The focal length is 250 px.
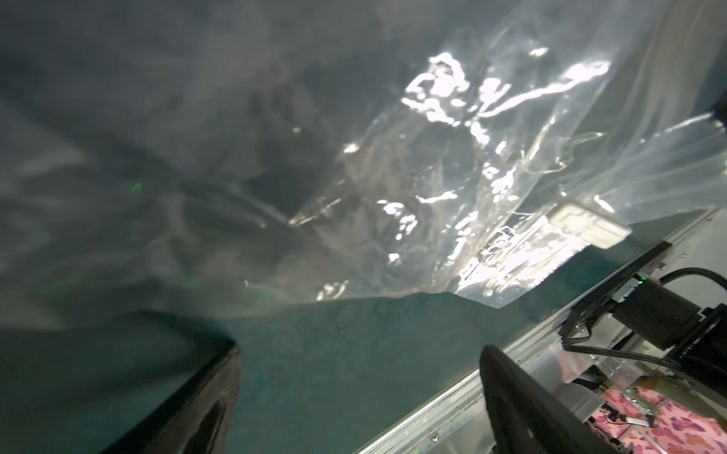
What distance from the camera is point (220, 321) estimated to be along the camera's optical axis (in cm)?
8.4

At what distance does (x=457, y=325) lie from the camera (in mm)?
170

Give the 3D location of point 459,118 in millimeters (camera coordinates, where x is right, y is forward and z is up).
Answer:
(28, 73, 28)

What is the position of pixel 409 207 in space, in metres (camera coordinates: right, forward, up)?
(0.017, 0.091, 0.005)

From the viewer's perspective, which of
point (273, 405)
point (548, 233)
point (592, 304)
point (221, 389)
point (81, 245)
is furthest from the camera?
point (592, 304)

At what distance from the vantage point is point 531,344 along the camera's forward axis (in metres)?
0.285

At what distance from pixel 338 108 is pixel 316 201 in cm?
2.5

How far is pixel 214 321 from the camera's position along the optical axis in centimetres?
8.3

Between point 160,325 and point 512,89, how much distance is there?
12.2 centimetres

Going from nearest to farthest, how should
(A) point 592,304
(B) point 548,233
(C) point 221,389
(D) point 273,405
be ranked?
1. (C) point 221,389
2. (D) point 273,405
3. (B) point 548,233
4. (A) point 592,304

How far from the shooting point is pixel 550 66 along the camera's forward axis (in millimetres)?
74

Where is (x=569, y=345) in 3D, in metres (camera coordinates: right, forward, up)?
(0.271, 0.330, -0.151)

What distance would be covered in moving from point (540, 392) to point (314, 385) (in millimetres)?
98

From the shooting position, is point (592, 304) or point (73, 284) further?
point (592, 304)

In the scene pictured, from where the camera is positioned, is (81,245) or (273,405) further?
(273,405)

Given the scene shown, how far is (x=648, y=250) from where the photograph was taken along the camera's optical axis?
0.324 meters

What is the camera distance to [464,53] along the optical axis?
0.064 m

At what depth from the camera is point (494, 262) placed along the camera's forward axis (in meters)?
0.147

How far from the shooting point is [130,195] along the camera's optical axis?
56 millimetres

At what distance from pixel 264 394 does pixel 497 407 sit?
0.307ft

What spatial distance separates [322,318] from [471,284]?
3.59 inches

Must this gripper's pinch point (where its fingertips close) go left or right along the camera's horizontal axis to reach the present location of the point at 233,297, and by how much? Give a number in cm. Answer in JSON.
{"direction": "left", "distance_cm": 4.1}

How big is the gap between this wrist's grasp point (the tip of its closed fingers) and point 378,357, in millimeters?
52

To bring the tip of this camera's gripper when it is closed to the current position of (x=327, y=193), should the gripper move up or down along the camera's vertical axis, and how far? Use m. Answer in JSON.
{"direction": "up", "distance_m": 0.058}

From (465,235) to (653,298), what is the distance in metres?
0.393

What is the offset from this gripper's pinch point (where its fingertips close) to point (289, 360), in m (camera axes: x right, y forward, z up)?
(-0.031, 0.014, -0.005)

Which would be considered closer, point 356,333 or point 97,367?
point 97,367
